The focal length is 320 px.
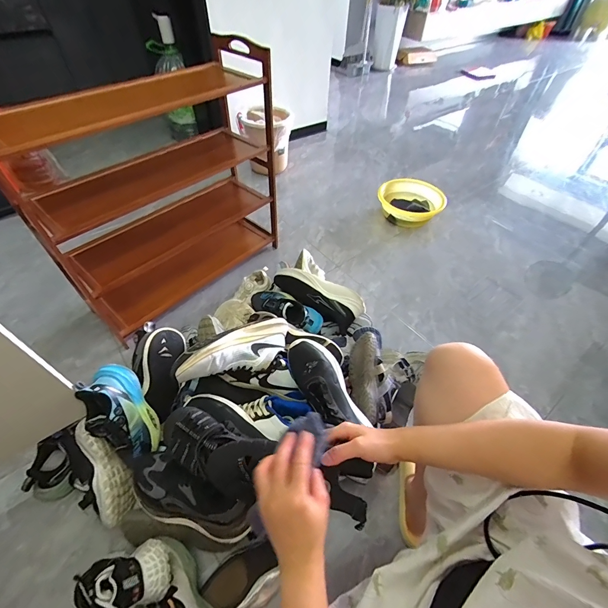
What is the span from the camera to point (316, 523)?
34.6 centimetres

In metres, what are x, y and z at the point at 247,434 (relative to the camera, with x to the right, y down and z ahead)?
(-0.113, 0.259, 0.629)

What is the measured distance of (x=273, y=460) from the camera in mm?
386

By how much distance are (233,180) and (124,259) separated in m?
0.47

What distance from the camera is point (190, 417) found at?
59.9 centimetres

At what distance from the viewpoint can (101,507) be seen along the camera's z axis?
2.091 ft

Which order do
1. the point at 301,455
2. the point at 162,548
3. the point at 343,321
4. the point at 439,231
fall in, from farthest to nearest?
the point at 439,231
the point at 343,321
the point at 162,548
the point at 301,455

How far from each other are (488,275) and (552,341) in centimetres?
32.3

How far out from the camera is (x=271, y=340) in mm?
757

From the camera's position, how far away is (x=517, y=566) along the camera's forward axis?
0.32 m

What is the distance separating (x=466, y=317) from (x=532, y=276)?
1.209ft

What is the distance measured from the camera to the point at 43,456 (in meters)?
0.70

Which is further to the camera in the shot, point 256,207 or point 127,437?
point 256,207

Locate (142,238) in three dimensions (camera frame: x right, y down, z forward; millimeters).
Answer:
(-533, -218, 1052)

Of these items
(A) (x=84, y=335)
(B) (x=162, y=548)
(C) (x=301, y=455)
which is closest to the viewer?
(C) (x=301, y=455)

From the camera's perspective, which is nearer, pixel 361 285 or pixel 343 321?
pixel 343 321

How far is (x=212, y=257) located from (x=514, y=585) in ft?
3.73

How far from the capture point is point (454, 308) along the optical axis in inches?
42.63

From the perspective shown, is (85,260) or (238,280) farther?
(238,280)

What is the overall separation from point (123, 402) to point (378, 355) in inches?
23.39

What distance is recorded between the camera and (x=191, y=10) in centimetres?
129.3

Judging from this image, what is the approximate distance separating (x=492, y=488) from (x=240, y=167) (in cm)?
163.0

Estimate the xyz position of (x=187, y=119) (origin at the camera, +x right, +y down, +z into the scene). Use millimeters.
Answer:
(-626, -990, 1702)
